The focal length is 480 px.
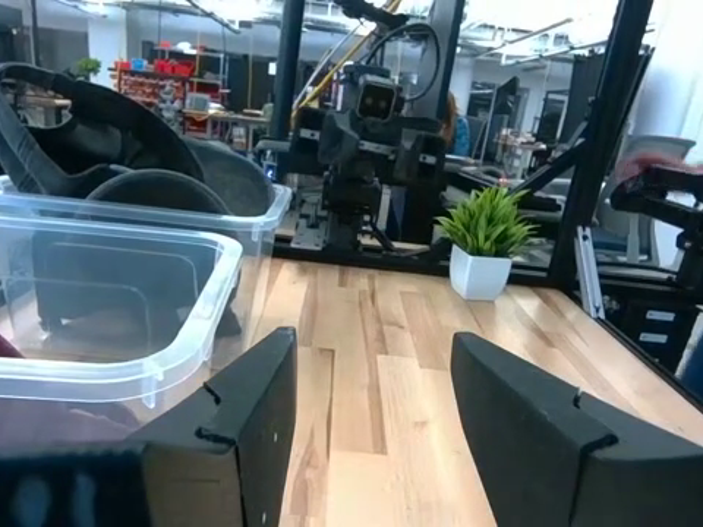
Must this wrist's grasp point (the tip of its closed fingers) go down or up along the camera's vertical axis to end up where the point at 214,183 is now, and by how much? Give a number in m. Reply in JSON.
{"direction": "up", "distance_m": 0.104}

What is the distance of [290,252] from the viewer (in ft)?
2.450

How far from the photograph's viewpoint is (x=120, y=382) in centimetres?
16.7

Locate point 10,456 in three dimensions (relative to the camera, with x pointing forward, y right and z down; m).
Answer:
(0.034, -0.025, 0.014)

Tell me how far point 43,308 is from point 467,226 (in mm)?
518

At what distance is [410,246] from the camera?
0.810 metres

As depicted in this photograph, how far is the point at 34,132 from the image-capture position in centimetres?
39.2

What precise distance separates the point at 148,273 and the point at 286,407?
0.311 metres

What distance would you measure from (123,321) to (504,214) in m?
0.492

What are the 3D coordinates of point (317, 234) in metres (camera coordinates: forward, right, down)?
(0.788, -0.058, -0.047)

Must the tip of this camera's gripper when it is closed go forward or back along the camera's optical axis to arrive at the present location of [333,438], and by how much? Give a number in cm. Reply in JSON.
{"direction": "forward", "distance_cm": 24.0}

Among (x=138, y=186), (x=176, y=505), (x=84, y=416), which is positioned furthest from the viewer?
(x=138, y=186)

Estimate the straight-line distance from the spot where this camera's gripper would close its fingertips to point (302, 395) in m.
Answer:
0.302

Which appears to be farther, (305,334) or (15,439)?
(305,334)

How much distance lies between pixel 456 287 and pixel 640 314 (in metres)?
0.325

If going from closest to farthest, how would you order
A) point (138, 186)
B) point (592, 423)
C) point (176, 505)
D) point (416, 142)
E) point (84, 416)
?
point (176, 505), point (592, 423), point (84, 416), point (138, 186), point (416, 142)

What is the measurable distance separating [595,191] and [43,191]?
731 millimetres

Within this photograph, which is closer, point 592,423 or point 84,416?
point 592,423

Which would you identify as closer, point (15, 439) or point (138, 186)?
point (15, 439)

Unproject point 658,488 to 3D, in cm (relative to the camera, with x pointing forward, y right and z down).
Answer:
(5.0, 3.2, 2.4)

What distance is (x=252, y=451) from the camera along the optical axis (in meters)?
0.065

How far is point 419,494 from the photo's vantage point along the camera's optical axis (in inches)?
12.31

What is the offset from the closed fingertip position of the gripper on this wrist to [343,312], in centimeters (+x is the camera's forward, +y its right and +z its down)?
(46.2, -1.7, 3.9)

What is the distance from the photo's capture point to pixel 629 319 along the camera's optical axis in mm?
770

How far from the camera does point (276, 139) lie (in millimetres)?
1029

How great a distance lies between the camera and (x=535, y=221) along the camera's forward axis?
78.5cm

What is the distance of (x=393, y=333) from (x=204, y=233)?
0.855ft
